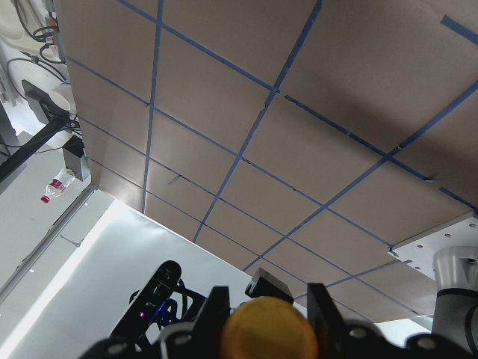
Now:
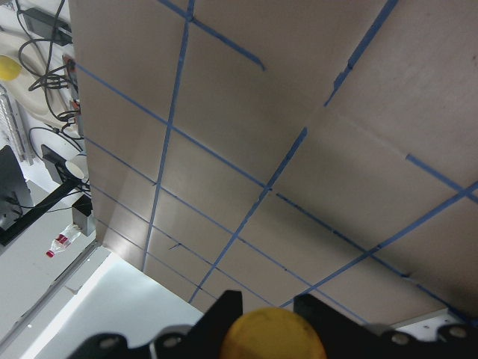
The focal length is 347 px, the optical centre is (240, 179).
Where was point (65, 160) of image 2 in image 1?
[49, 94]
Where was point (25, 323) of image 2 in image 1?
[26, 268]
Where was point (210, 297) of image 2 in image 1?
[215, 232]
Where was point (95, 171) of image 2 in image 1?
[81, 99]
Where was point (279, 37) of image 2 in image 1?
out of view
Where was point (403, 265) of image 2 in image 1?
[427, 165]
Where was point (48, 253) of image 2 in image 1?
[43, 198]
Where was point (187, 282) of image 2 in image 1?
[189, 219]
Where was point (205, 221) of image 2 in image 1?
[206, 143]
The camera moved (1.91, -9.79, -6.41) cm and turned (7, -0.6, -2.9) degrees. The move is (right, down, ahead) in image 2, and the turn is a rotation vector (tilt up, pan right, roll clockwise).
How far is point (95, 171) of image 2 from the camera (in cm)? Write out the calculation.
In image 1: (81, 99)
Lens distortion: small
Without the rotation = (81, 99) rotated by (-7, 0.6, 2.9) degrees = (92, 135)
Shift in y = 135 - 171 = -36 px
Pixels from centre = 135 - 179 = -44 px
Depth = (focal length × move down - pixels from centre × move ahead) / shift = (347 × (-9.79) - (-44) × (-6.41)) / (-36) = (-3397.13 - 282.04) / (-36) = -3679.17 / (-36) = 102.2 cm
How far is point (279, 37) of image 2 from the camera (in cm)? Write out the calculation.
In image 1: out of view, so can't triangulate
Depth ≈ 47.3 cm
